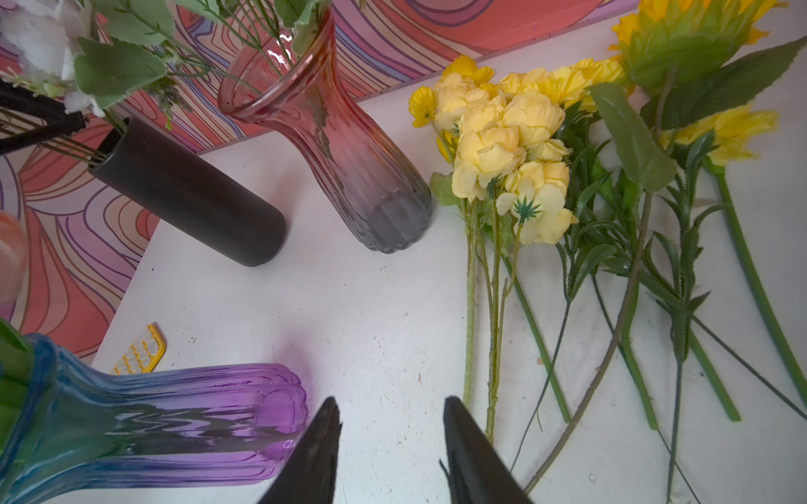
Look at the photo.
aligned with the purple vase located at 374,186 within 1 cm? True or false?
false

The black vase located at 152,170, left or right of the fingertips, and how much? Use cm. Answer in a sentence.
The sideways correction needed to align the end effector with the black vase located at 152,170 is 26.9 cm left.

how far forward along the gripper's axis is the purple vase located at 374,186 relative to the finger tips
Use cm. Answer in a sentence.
The along-axis distance from the fingertips to the purple vase located at 374,186 works out to 20.8 cm.

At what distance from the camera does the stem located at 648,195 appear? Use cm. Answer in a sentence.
Along the camera's viewing axis, the stem located at 648,195 is 21.4 cm out.

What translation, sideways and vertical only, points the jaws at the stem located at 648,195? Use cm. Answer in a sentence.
Aiming the tool tip at the stem located at 648,195 without moving forward requires 19.6 cm right and 2.8 cm up.

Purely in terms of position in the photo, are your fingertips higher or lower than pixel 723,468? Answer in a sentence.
In the photo, the fingertips appear higher than pixel 723,468.

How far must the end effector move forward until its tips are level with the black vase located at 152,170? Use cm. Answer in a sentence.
For the fingertips to be even with the black vase located at 152,170, the arm must advance 25.7 cm.

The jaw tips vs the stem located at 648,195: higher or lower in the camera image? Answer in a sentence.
In the camera image, the jaw tips appear lower than the stem located at 648,195.

